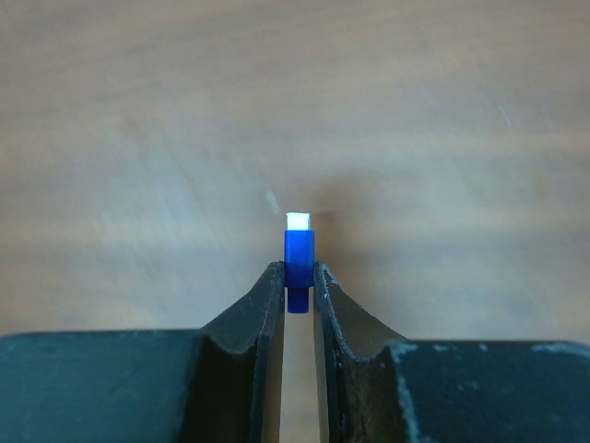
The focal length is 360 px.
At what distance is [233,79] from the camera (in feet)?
0.578

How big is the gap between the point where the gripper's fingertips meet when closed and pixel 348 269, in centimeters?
3.6

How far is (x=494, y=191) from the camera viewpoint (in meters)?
0.167

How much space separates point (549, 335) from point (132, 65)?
24.2cm

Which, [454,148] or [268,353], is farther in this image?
[454,148]

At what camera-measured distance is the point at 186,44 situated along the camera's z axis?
0.583 feet

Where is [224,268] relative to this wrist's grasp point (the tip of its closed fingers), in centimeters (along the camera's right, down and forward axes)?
(-3.8, 0.3, 3.2)

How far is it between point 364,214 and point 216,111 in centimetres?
8.8

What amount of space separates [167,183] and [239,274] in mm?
59

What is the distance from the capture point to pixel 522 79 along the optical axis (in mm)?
164

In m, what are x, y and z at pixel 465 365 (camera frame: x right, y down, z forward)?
(0.015, 0.012, 0.032)

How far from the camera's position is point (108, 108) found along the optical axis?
183mm

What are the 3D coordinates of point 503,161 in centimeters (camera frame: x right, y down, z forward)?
(9.3, -3.1, 16.6)

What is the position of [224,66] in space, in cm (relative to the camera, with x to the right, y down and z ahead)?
(-3.8, -7.8, 17.6)

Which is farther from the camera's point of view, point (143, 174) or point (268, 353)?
point (143, 174)

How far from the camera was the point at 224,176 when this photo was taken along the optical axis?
0.179 metres

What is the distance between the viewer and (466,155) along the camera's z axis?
0.168 meters

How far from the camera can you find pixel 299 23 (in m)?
0.172

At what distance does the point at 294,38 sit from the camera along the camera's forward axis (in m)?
0.172

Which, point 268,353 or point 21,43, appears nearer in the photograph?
point 268,353

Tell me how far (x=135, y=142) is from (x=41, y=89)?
5.9cm

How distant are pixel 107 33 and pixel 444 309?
216 mm

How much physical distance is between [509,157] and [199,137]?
5.81 inches

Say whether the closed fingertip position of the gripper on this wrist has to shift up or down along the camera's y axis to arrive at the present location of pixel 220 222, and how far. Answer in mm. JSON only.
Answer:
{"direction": "up", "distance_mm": 20}

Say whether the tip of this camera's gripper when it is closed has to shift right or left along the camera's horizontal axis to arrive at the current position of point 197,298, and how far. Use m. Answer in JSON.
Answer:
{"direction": "left", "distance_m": 0.052}
